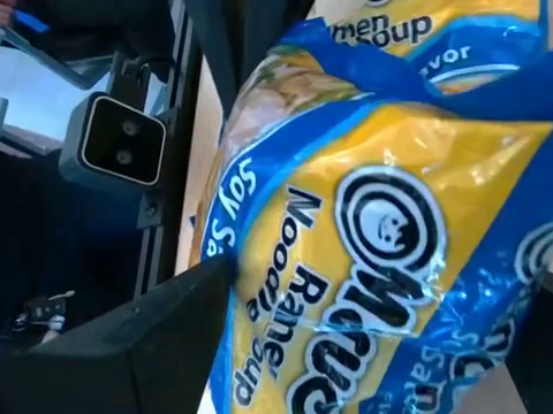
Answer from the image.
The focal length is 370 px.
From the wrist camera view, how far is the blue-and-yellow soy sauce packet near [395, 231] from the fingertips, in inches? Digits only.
1.5
